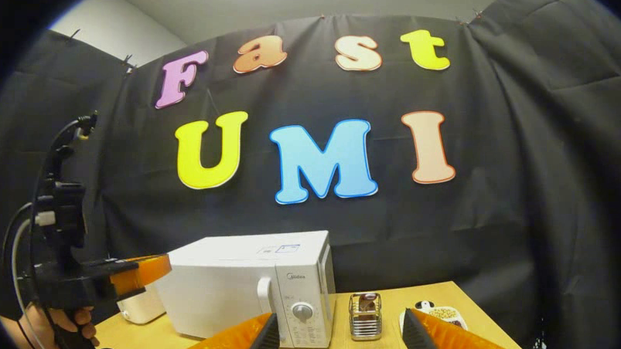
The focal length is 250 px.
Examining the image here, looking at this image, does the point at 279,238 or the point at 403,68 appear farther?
the point at 403,68

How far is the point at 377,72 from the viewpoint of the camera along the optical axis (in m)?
0.887

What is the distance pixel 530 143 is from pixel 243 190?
1037 millimetres

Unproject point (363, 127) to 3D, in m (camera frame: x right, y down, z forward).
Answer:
(0.180, -0.194, 0.847)

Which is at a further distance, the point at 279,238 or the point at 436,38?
the point at 436,38

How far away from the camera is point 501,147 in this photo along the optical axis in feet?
2.373

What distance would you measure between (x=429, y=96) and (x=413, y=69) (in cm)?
15.7

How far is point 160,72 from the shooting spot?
1016mm

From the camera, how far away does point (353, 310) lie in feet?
1.476

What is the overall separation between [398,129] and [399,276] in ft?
1.918

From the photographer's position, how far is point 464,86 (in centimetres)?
82.5

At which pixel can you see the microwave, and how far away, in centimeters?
(251, 288), 42.1 centimeters

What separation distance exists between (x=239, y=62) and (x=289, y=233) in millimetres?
840

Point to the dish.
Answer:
(437,312)

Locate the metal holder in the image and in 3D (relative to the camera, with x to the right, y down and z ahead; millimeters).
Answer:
(365, 315), at (111, 337, 437)

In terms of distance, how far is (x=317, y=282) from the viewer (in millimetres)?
408

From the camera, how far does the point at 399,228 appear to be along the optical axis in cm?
76.0

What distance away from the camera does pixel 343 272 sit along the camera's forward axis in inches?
29.63

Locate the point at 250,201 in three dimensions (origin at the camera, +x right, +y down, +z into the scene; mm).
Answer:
(-207, 100, 838)
